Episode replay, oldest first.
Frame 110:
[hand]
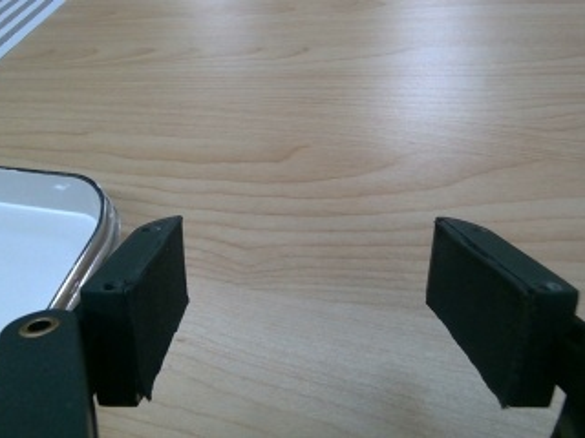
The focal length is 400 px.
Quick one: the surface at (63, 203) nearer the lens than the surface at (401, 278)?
No
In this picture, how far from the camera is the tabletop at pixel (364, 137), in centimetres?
About 20.8 cm
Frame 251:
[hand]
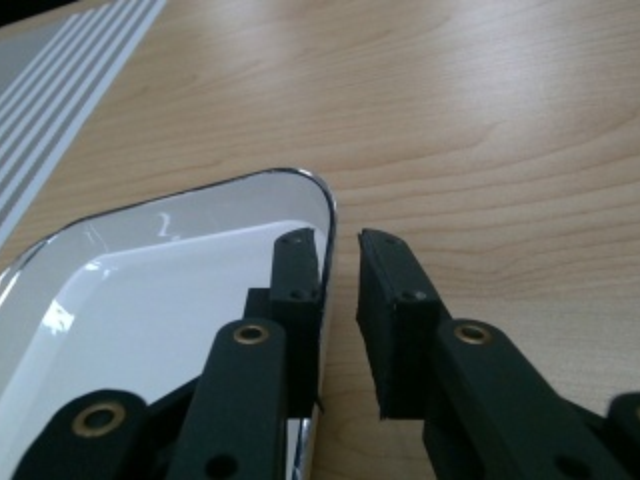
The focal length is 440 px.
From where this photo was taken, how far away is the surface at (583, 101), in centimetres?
About 18.0 cm
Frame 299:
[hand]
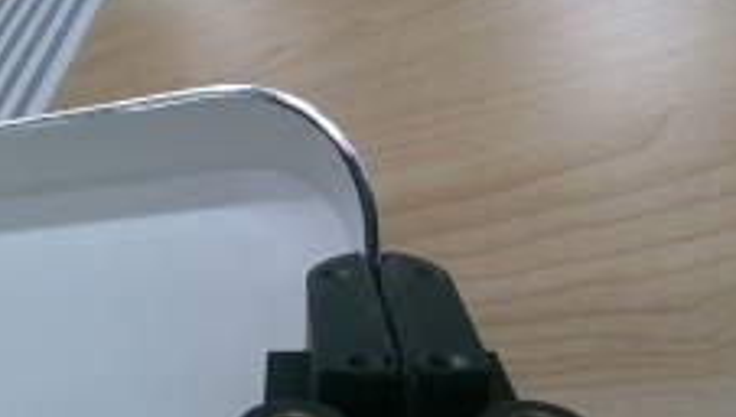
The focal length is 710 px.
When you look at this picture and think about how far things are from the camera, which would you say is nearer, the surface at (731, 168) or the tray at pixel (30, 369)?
The tray at pixel (30, 369)
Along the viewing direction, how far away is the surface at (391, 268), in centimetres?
About 10.3 cm
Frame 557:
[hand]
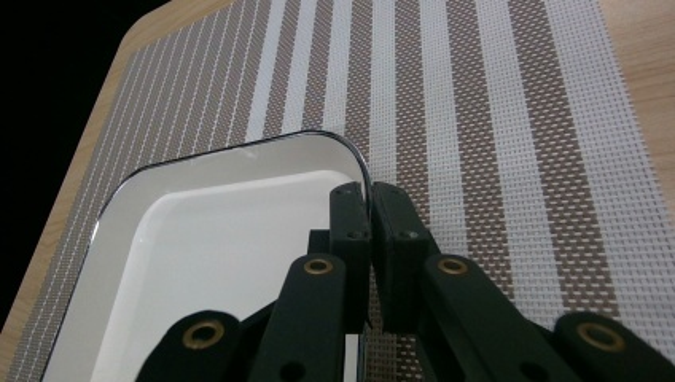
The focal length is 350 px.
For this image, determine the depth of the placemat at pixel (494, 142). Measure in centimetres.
About 11.5 cm
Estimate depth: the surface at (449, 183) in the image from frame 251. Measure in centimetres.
About 17.5 cm
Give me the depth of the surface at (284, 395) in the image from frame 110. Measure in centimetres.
About 13.4 cm
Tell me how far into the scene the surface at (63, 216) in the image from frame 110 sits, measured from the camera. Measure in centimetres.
About 18.4 cm
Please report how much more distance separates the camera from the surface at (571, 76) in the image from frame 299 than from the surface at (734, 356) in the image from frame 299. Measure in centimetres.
About 7.9 cm
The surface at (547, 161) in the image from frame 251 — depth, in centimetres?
About 16.7 cm
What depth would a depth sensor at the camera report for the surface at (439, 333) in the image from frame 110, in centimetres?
About 14.2 cm
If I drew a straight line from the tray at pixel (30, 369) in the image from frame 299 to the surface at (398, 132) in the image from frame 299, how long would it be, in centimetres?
About 13.8 cm
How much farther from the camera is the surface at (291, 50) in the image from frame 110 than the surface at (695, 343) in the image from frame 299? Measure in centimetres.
11.1 cm
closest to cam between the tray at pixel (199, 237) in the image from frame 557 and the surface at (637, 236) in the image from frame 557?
The surface at (637, 236) in the image from frame 557
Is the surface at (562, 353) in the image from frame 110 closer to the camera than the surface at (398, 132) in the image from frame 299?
Yes
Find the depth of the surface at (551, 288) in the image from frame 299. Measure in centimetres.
About 18.0 cm
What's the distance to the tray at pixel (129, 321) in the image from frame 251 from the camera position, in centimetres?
About 17.4 cm
